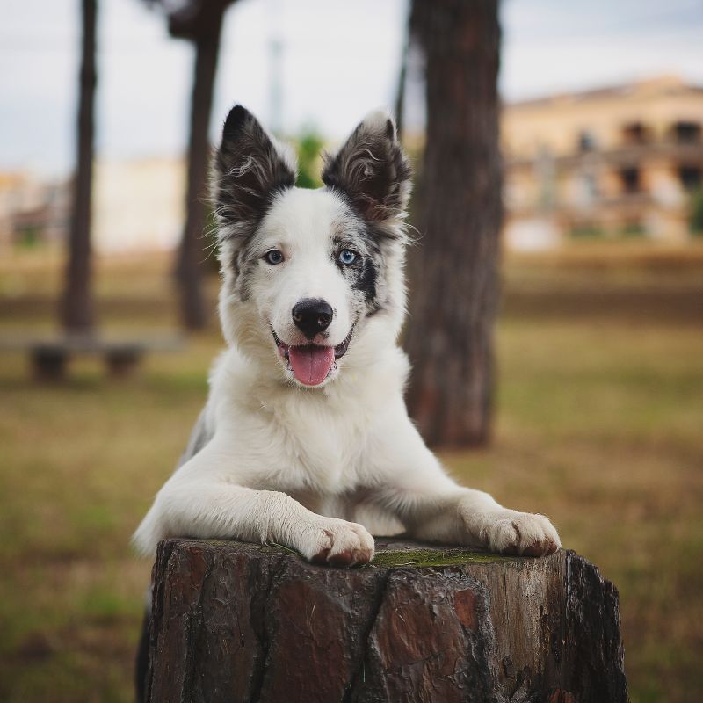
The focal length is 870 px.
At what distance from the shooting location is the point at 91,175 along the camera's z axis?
17078 millimetres

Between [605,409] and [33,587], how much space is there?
858cm

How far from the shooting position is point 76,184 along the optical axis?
16938mm

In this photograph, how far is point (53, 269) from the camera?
108ft

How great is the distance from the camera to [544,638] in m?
2.80

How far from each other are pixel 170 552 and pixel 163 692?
45cm

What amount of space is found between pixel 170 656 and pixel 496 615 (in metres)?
1.04

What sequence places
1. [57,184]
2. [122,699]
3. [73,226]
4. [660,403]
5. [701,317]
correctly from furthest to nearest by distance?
[57,184] > [701,317] > [73,226] > [660,403] > [122,699]

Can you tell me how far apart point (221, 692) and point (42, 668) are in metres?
2.82

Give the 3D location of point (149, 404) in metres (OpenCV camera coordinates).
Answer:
(-3.01, 0.79, 13.00)

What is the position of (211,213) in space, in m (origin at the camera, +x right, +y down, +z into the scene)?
(-0.61, -0.60, 3.80)

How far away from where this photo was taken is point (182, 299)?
21.5 meters

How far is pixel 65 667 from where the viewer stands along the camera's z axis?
16.5ft

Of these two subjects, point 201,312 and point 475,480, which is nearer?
point 475,480

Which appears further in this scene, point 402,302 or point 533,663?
point 402,302

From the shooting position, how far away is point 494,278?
370 inches

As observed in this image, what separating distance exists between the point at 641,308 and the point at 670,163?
13.9 metres

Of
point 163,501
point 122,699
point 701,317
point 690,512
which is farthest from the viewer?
point 701,317

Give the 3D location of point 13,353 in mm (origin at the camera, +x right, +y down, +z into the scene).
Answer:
(-7553, 49, 19500)

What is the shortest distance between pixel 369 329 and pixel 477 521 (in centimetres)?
87

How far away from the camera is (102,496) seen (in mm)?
8242

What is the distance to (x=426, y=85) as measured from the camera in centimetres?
923
